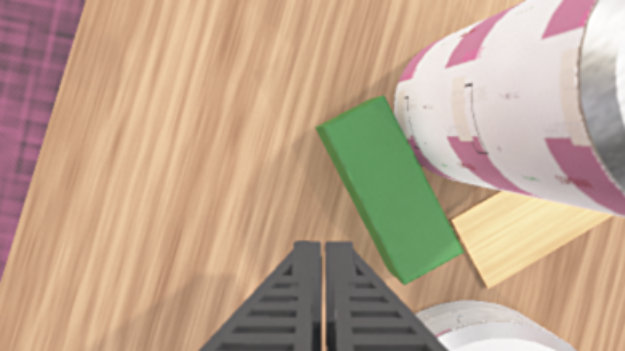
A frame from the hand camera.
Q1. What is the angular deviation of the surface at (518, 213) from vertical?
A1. 90 degrees

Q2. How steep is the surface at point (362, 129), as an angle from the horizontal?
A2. 0 degrees

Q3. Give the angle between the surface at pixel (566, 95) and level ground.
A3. 90 degrees

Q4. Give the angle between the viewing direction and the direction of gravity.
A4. 8 degrees

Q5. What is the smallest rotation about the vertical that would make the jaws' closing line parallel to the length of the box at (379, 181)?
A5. 63 degrees

